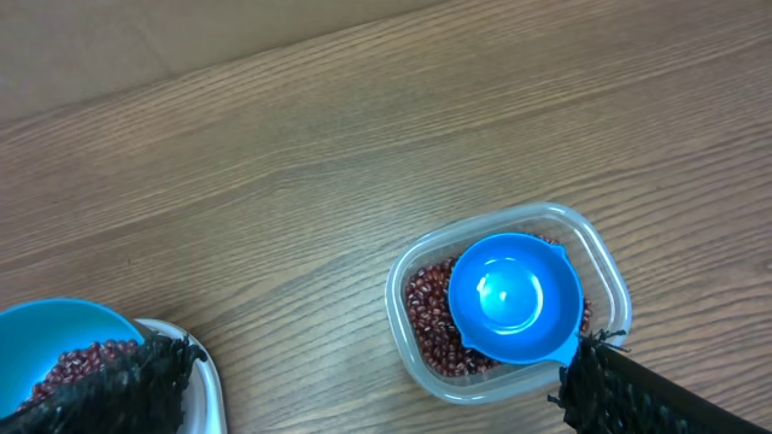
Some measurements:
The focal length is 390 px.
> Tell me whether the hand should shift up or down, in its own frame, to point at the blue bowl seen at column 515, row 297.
down
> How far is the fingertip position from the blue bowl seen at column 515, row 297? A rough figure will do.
9 in
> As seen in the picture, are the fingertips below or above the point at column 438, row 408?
above
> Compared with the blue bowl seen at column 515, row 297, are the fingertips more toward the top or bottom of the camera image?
bottom
